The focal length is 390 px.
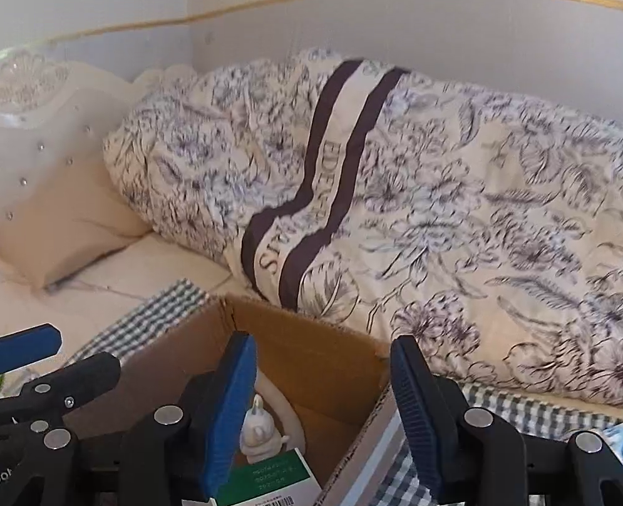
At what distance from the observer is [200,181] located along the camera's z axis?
2.384ft

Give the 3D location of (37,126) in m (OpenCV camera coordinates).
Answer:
(-0.897, -0.403, 0.979)

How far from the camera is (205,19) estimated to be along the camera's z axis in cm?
142.3

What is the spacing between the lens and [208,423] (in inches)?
3.12

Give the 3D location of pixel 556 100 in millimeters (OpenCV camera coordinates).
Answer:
(708, -440, 891)

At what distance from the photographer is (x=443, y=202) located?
0.65 m

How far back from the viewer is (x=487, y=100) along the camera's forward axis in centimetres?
69.2

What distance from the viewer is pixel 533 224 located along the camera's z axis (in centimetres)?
54.1

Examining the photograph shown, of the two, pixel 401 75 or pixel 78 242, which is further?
pixel 401 75

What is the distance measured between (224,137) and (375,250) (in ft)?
1.53

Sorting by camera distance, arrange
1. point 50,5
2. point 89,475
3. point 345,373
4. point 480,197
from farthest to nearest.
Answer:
point 50,5 → point 480,197 → point 345,373 → point 89,475

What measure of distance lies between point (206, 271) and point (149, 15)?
1.28 meters

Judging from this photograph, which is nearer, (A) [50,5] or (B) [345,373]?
(B) [345,373]

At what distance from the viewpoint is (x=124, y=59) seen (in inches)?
50.15

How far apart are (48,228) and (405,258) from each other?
0.80 metres

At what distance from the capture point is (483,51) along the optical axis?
0.95m

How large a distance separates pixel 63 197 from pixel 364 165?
2.494 feet

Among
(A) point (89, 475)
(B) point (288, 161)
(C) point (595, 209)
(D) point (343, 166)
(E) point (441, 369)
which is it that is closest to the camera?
(A) point (89, 475)

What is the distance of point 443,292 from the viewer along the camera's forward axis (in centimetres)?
49.8

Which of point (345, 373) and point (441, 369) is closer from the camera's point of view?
point (345, 373)

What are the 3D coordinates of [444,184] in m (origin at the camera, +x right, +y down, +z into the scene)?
(0.244, -0.126, 0.674)

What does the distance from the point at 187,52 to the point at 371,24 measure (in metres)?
0.89

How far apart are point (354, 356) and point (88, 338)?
1.556ft
